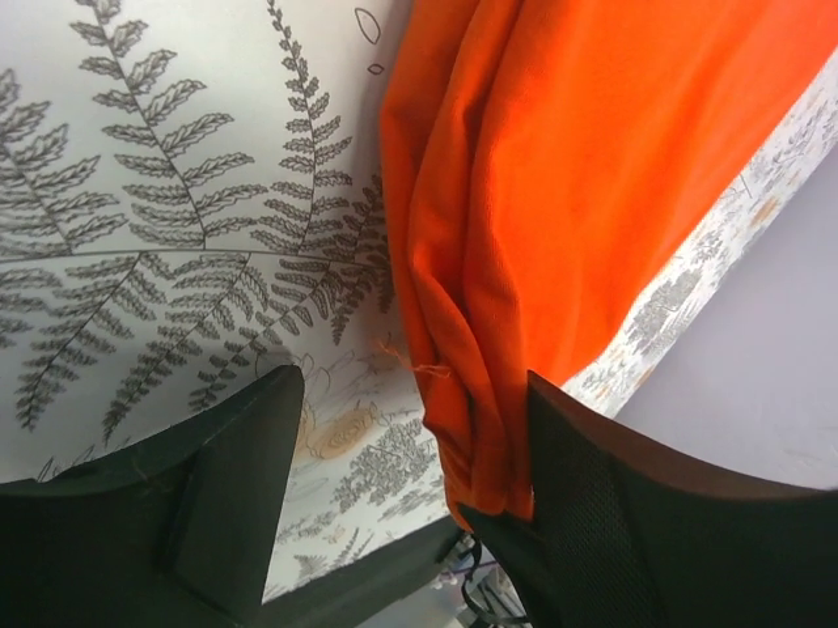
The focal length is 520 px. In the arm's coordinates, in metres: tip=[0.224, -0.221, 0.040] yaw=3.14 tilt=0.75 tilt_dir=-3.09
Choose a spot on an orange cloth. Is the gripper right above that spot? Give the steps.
Orange cloth: at (563, 136)
Going straight down, the gripper lands at: (404, 380)
Offset right in the image: about 0.052 m
Offset up in the image: about 0.058 m
Image right, in the arm's axes = (cos(yaw), sin(yaw)) = (cos(3.14), sin(3.14)) = (-1.000, 0.002)
Image up, in the arm's axes = (-sin(yaw), cos(yaw)) = (-0.002, -1.000)
Move = offset right * image right + offset up * image up = 0.052 * (-1.000, 0.002) + 0.058 * (-0.002, -1.000) = (-0.052, -0.058) m
New position = tip + move = (0.224, -0.221) + (-0.052, -0.058) = (0.172, -0.279) m
Distance to move = sqrt((-0.052)^2 + (-0.058)^2) = 0.078 m
Lined up (within 0.02 m)? 0.078 >= 0.02, so no
